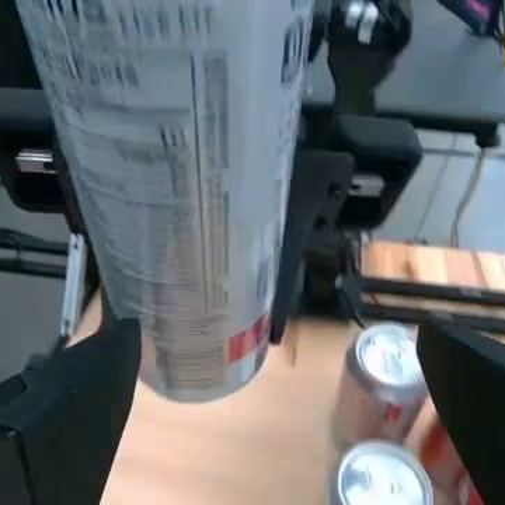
In the left-right direction, how far is the silver can at x=380, y=477 from the fingers (centimetres)? Answer: 7.5 centimeters to the right
how far till the fingertips are even with the silver can at x=380, y=477
In centimetres, please. Answer: 11.4 centimeters
In the camera's picture, would you move the gripper up or down to point at the silver can at x=380, y=477? Answer: down
